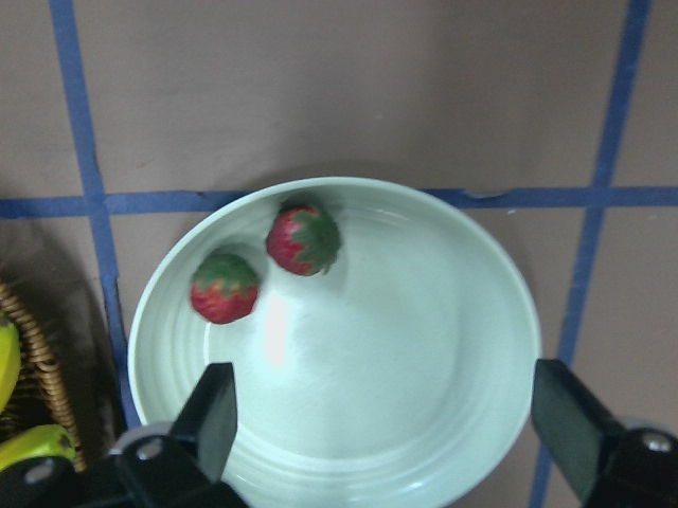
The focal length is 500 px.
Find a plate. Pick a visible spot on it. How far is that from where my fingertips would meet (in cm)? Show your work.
Where the fingertips would meet: pixel (382, 372), depth ≈ 15.9 cm
Plate: pixel (385, 365), depth ≈ 25.7 cm
Ahead = object depth - fingertip depth = 25.7 - 15.9 = 9.8 cm
Right of the fingertips ≈ 0.8 cm
Down from the fingertips ≈ 2.0 cm
Distance = √(ahead² + right² + down²) = √(9.8² + 0.8² + 2.0²) = 10.0 cm
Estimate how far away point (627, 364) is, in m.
0.266
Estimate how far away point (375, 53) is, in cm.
21.0
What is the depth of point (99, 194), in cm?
23.1
